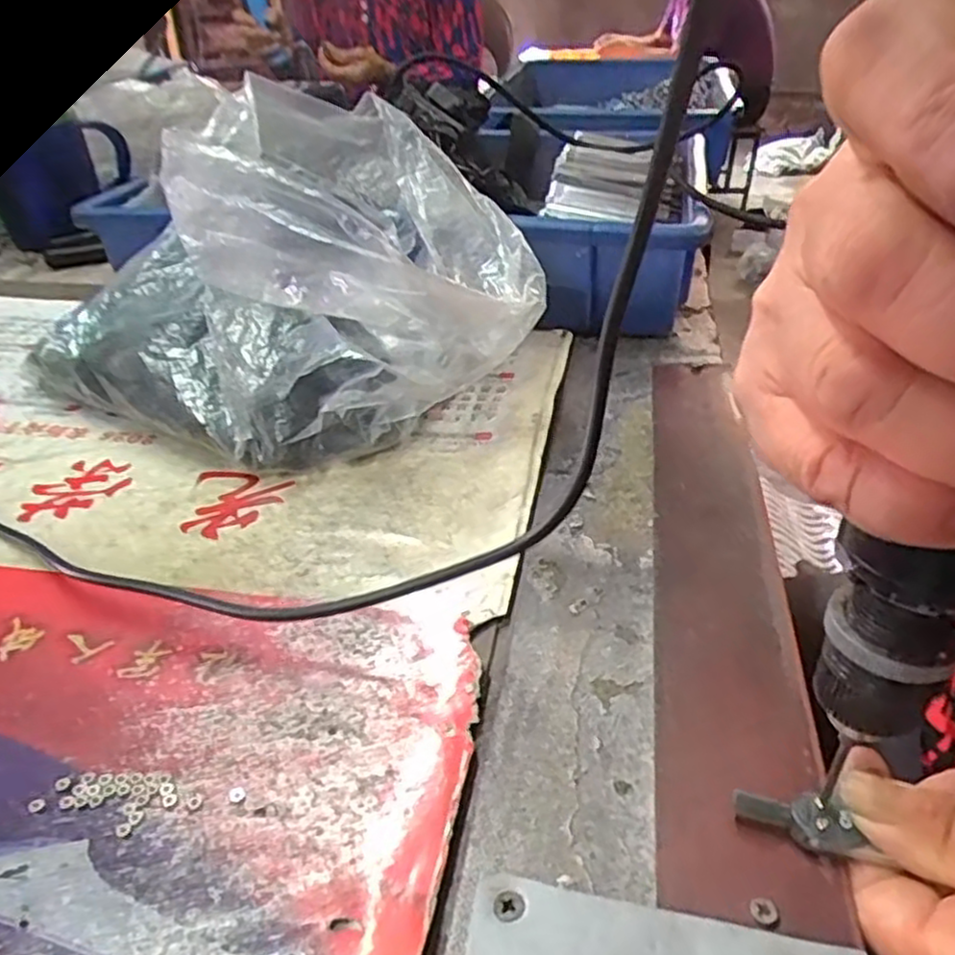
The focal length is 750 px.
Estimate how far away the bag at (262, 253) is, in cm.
43.1
